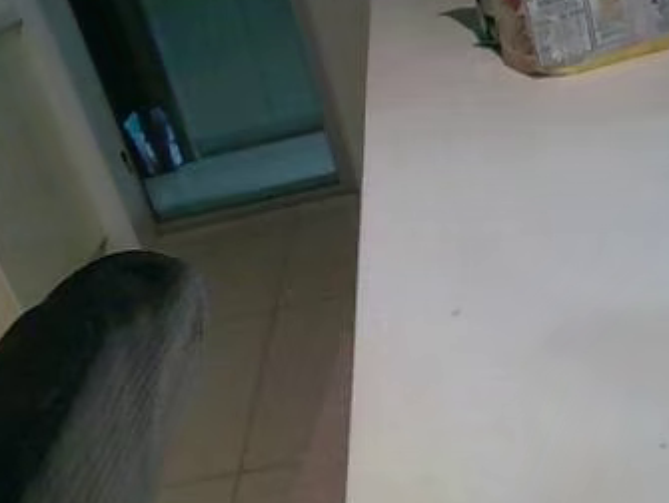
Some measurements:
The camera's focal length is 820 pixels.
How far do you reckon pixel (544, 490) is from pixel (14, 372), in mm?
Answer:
About 158 millimetres
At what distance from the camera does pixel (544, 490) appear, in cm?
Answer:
About 20.0 centimetres
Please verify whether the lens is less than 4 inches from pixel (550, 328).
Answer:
No
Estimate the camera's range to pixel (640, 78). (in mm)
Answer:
About 447 millimetres
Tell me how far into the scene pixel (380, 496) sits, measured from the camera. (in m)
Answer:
About 0.217 metres
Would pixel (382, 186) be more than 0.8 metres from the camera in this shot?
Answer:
No
